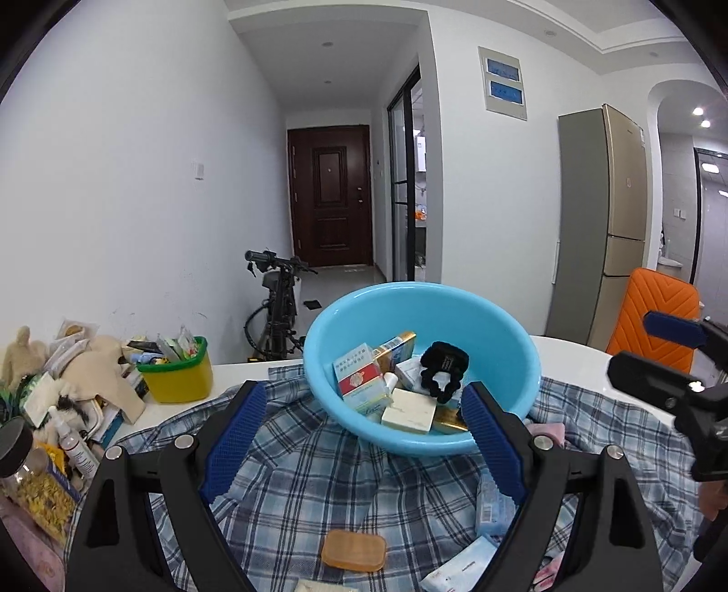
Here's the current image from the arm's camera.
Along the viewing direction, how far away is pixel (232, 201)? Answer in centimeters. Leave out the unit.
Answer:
153.9
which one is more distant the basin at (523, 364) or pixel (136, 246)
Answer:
pixel (136, 246)
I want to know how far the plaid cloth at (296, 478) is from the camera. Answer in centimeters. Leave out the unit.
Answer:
27.6
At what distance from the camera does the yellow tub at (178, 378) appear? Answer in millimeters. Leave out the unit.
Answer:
387
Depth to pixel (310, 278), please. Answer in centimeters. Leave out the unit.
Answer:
384.1
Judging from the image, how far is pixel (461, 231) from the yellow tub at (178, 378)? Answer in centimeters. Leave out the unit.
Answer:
157.0
